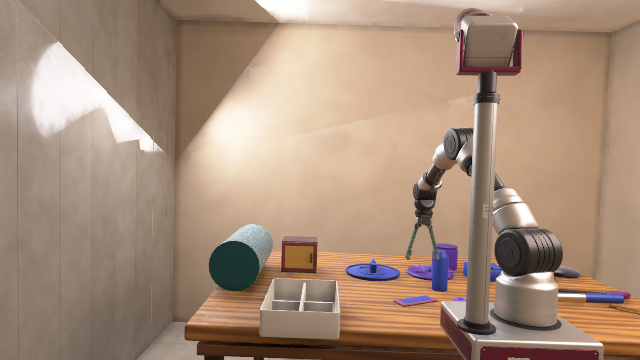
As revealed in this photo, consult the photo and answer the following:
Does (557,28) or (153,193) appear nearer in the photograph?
(153,193)

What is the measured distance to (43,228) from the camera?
5.693ft

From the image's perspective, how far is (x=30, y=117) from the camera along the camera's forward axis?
5.372 ft

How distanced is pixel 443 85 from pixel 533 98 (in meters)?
0.694

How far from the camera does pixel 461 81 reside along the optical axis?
10.418 ft

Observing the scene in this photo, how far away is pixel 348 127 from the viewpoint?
10.506 feet

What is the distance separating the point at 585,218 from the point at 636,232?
1.325ft

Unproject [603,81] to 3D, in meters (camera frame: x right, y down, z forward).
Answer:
(2.157, -0.750, 3.163)

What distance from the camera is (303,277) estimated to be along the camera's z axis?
2.034 meters

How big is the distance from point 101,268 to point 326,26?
225.2 cm

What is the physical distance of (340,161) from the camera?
3.215m

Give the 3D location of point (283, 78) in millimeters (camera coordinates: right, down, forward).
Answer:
(-280, -779, 3190)

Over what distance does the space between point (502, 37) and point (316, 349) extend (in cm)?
109.6

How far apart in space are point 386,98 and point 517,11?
1037 millimetres

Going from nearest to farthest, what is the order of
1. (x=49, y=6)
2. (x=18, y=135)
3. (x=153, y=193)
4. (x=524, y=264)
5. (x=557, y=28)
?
1. (x=524, y=264)
2. (x=18, y=135)
3. (x=49, y=6)
4. (x=153, y=193)
5. (x=557, y=28)

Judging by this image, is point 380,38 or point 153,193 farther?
point 380,38

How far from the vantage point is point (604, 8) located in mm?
2679

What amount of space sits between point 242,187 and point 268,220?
0.327 meters

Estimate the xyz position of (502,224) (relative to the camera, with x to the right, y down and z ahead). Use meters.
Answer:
(0.482, 0.117, 1.098)

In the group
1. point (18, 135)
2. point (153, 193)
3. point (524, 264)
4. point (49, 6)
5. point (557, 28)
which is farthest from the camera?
point (557, 28)

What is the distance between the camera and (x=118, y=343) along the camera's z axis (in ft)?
7.932

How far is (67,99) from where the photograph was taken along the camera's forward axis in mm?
1867

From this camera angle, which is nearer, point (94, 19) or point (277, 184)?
point (94, 19)
